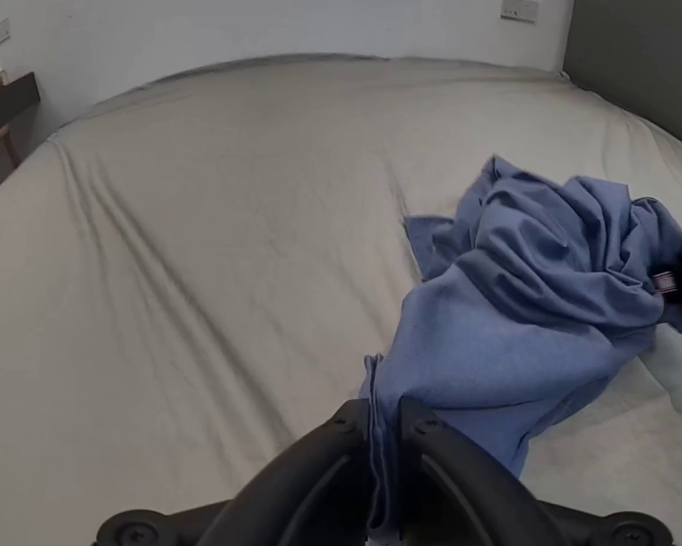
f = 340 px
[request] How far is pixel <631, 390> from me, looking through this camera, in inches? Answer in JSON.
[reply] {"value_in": 7.5}
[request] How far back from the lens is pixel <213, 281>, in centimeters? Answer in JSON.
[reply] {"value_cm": 30.7}
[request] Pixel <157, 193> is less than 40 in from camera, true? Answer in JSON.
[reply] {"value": true}
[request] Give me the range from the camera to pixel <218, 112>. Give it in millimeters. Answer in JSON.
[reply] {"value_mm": 667}
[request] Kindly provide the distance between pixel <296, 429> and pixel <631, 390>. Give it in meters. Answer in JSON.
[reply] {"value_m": 0.259}
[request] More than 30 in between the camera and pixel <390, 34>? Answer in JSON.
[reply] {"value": true}
